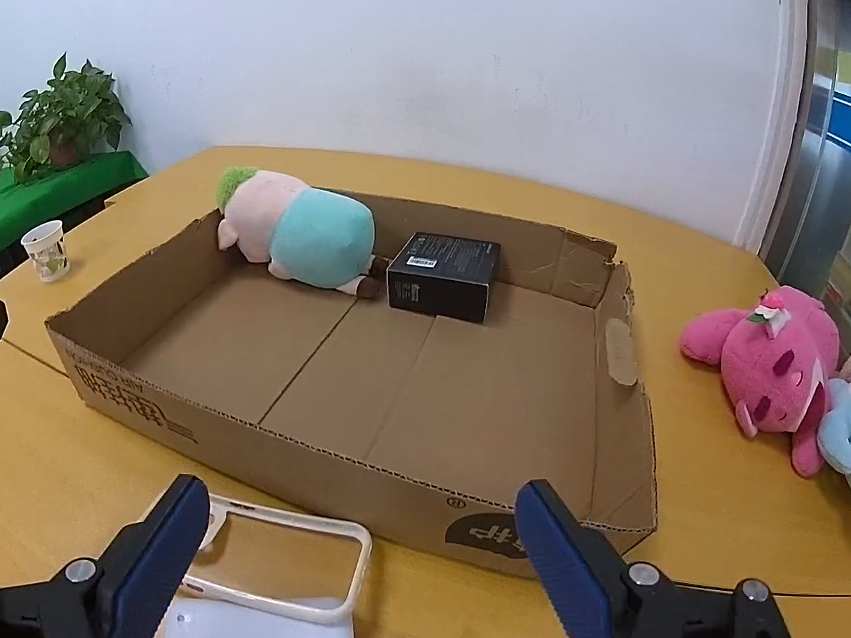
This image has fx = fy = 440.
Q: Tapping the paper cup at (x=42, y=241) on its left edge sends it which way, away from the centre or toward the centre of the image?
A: Toward the centre
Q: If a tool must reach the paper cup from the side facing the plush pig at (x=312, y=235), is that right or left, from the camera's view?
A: Right
